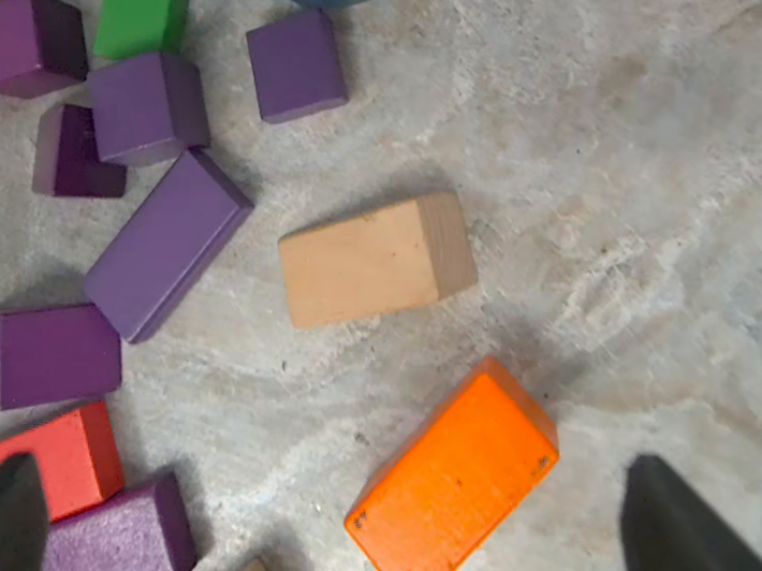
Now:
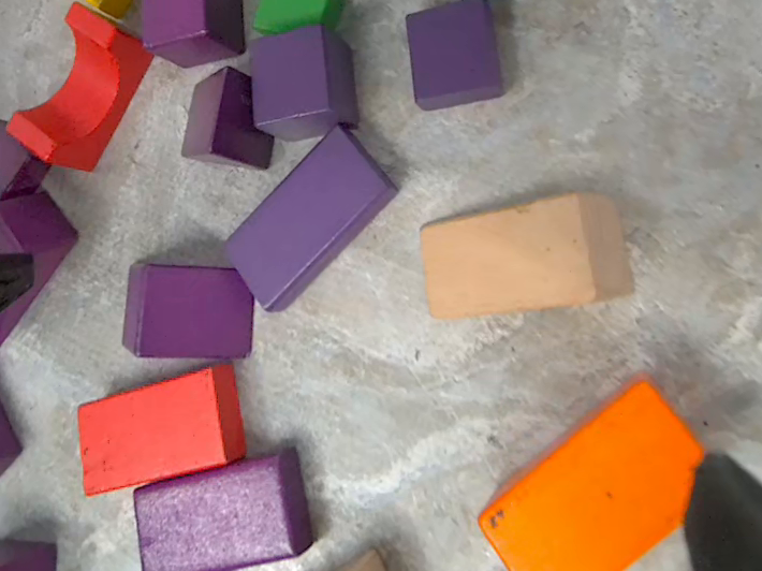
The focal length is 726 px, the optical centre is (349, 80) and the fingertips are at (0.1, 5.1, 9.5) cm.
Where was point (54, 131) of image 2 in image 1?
out of view
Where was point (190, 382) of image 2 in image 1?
[62, 423]
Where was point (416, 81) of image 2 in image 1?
[261, 98]
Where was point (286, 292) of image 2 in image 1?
[149, 321]
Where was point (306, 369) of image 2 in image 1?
[178, 393]
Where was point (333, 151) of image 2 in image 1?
[185, 175]
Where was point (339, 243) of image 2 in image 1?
[199, 266]
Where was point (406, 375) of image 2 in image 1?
[274, 386]
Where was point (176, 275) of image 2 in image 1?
[34, 319]
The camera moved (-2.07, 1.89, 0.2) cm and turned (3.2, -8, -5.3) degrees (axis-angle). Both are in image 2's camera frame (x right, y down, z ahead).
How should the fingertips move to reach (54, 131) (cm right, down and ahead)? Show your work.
Same point in image 1: out of view, so can't triangulate
Depth by eye ≈ 30.1 cm
Right of the camera = (x − centre x) × depth ÷ focal length = (54 − 349) × 30.1 ÷ 726 = -12.2 cm
Down from the camera = (y − centre y) × depth ÷ focal length = (131 − 80) × 30.1 ÷ 726 = 2.1 cm
Offset = (right, down, depth) − fingertips = (-12.2, 2.1, 30.1) − (0.1, 5.1, 9.5) = (-12.3, -3.0, 20.6) cm
Between the fingers? no
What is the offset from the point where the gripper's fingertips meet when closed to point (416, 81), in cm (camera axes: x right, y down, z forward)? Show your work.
Same point in image 1: (261, 98)
Lens distortion: small
Without the rotation = (261, 98) rotated by (-3.2, 8, 5.3) degrees = (359, 135)
Parallax in x = 359 − 416 = -57 px
Pixels from centre = 359 − 349 = 10 px
Depth = (focal length × move right − pixels from centre × move ahead) ÷ parallax = (726 × (-2.07) − 10 × 0.2) ÷ (-57) = (-1502.82 − 2) ÷ (-57) = -1504.82 ÷ (-57) = 26.4 cm
Right of the camera = (x − centre x) × depth ÷ focal length = (416 − 349) × 26.4 ÷ 726 = 2.4 cm
Down from the camera = (y − centre y) × depth ÷ focal length = (81 − 80) × 26.4 ÷ 726 = 0.0 cm
Offset = (right, down, depth) − fingertips = (2.4, 0.0, 26.4) − (0.1, 5.1, 9.5) = (2.3, -5.1, 16.9) cm
Between the fingers? no
